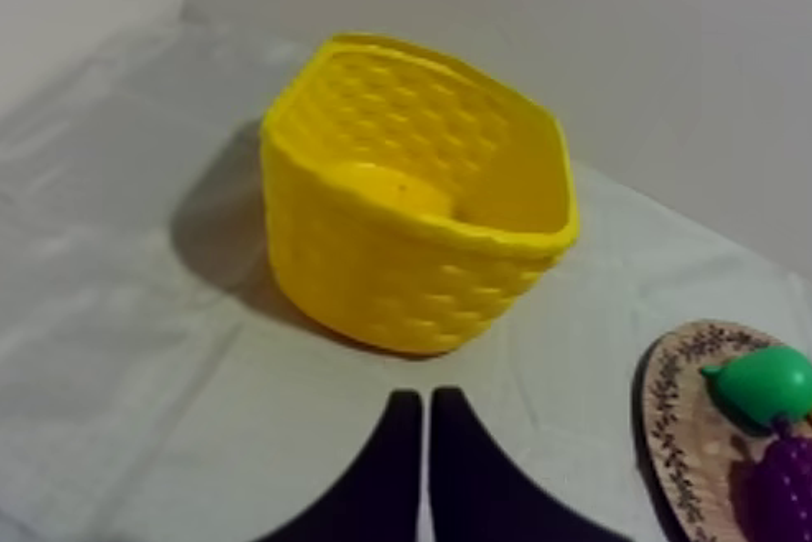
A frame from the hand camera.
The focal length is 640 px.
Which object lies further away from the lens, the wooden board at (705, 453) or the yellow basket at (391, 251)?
The wooden board
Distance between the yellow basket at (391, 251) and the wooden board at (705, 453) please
26.5 centimeters
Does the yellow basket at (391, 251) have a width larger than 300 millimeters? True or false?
False
